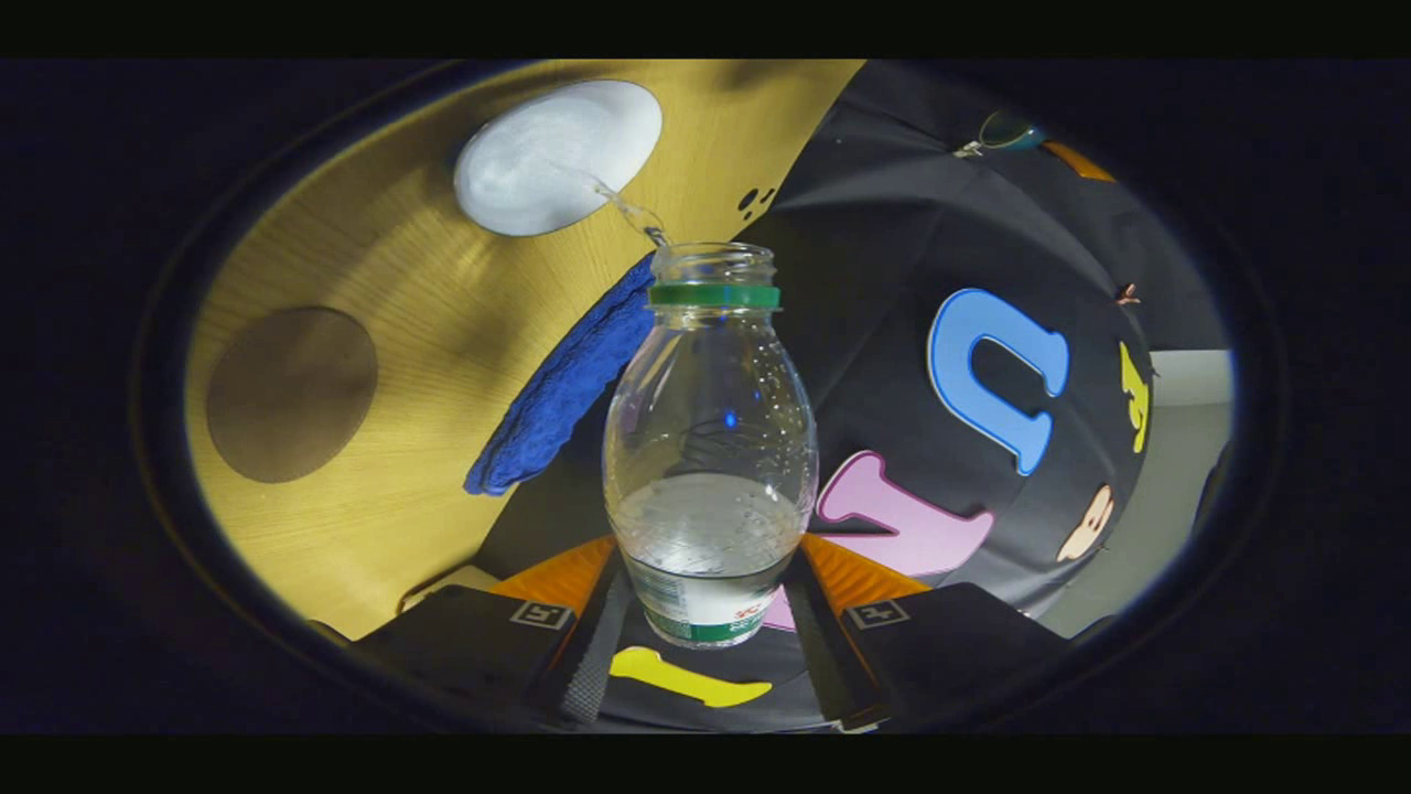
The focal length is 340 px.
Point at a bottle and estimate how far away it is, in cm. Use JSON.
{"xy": [708, 439], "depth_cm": 8.7}
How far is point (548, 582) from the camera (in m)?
0.091
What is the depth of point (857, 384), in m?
0.433
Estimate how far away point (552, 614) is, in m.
0.068
